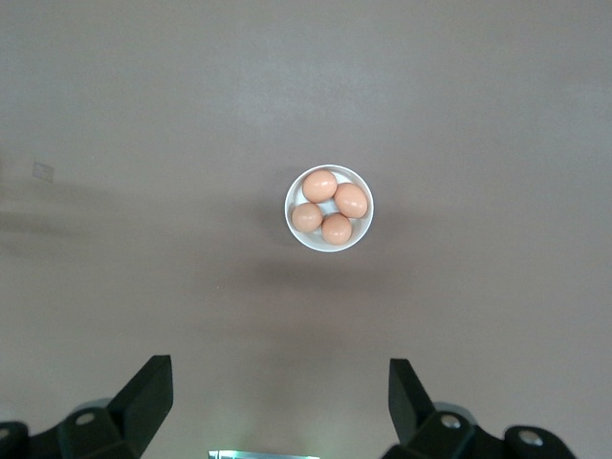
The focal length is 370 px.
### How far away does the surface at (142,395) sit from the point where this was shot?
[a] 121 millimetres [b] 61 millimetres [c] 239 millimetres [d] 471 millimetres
[a]

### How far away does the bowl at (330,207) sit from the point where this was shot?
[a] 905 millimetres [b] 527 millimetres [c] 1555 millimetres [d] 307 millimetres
[b]

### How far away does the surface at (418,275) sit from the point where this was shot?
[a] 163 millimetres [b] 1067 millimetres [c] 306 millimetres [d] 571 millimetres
[d]

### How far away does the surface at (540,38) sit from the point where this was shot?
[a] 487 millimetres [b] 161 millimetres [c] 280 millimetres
[a]

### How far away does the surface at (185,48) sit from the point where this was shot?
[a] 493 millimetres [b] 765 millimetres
[a]

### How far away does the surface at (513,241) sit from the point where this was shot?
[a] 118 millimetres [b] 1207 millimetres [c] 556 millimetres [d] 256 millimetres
[c]

